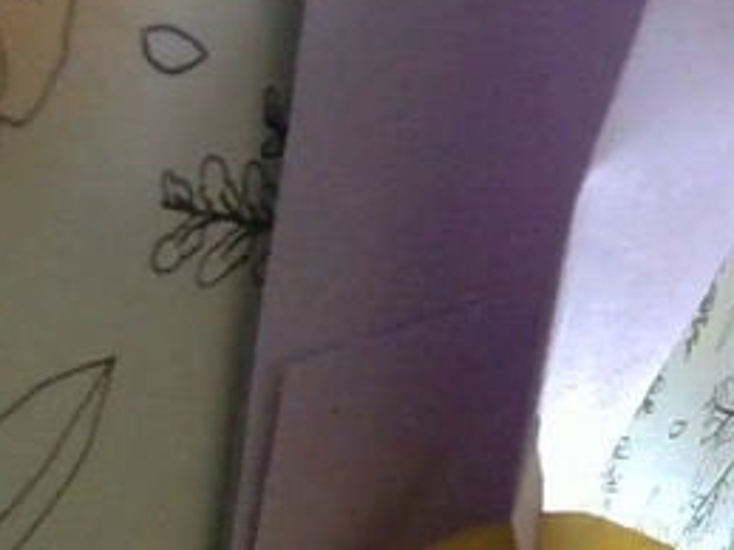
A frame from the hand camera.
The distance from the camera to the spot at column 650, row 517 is 15.0 cm.
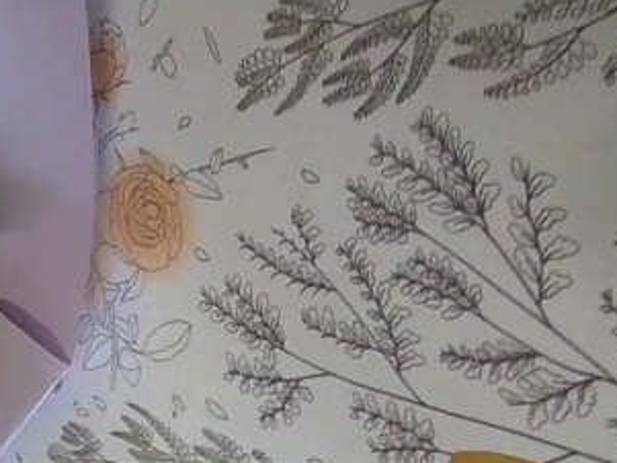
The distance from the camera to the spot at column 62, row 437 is 23.6 cm.
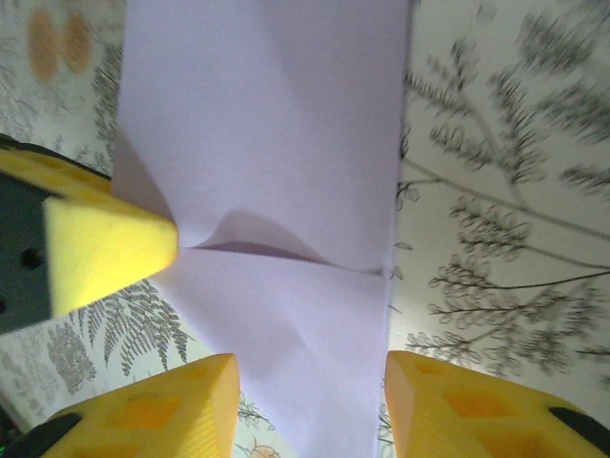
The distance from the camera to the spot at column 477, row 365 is 9.9 cm.
